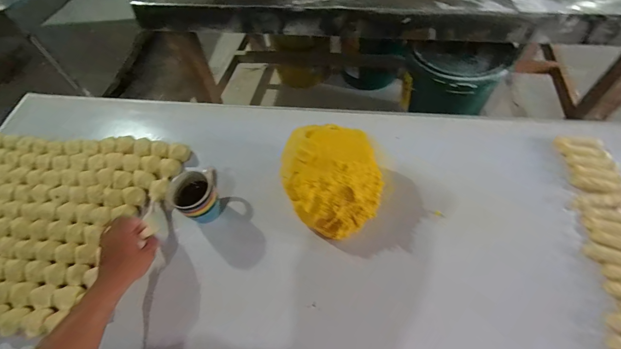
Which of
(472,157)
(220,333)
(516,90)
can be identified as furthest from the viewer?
(516,90)

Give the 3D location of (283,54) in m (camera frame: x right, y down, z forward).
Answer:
(-0.187, -0.831, 2.085)

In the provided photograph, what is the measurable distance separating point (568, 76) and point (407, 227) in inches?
65.96

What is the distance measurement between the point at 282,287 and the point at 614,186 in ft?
2.357

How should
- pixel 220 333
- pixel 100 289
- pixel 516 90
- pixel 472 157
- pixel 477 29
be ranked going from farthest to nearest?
pixel 516 90 > pixel 477 29 > pixel 472 157 > pixel 220 333 > pixel 100 289

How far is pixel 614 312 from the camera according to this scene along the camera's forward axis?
52.1cm

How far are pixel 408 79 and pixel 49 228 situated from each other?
139.1 centimetres

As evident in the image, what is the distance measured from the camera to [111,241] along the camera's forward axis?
0.555 m

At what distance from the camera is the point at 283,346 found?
22.45 inches

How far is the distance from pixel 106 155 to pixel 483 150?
90.3 cm

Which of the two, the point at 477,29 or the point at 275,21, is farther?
the point at 275,21

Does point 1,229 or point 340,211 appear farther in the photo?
point 1,229

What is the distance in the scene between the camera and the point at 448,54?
4.232 ft

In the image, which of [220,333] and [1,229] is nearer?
[220,333]

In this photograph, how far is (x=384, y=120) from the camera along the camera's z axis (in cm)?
83.0

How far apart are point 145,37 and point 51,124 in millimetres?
1315

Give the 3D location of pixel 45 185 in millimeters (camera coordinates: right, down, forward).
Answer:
(-624, 27, 721)

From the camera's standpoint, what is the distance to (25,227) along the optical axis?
683mm

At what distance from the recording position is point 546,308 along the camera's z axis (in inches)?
21.29

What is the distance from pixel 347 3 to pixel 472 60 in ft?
1.917

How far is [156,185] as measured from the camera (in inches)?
27.96

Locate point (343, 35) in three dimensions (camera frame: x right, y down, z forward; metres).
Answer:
(0.215, -0.883, 1.918)

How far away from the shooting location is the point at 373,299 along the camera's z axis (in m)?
0.617
